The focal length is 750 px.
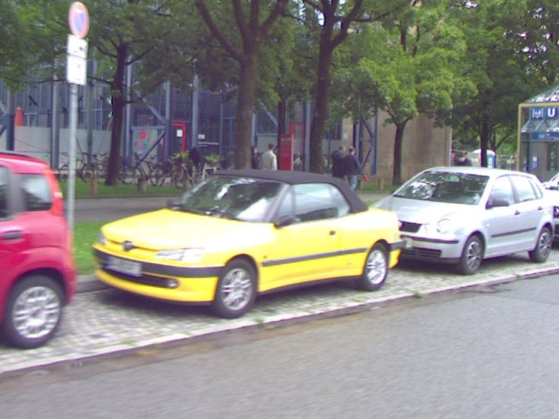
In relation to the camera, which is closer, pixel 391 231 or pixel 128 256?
pixel 128 256

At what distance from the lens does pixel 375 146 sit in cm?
4305

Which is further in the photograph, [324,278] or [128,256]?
[324,278]

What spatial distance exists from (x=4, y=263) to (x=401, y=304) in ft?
22.7

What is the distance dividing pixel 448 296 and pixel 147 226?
3.83 m

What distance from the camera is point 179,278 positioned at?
6972mm

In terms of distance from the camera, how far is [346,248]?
344 inches

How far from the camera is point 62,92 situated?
100 feet

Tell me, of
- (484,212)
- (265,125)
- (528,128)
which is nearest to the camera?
(484,212)

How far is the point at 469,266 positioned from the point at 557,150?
21.2 meters

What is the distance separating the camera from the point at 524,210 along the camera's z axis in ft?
40.9

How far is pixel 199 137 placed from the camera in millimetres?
35750

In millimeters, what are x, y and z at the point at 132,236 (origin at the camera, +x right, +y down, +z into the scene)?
(-1444, 263, 7245)

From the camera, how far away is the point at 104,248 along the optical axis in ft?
24.3

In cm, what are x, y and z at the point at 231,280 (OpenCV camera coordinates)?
(-48, 65, 726)

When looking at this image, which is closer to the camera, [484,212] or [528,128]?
[484,212]

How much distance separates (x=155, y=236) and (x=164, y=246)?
178 mm

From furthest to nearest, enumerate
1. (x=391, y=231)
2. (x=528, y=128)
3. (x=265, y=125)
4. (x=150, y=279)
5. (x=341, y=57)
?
(x=265, y=125), (x=528, y=128), (x=341, y=57), (x=391, y=231), (x=150, y=279)

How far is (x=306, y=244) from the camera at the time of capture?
8.18 m

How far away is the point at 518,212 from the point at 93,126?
23.1 m

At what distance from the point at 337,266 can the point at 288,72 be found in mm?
17125

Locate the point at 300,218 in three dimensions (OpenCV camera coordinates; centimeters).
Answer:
(21, 9, 834)

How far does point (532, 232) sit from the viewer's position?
493 inches
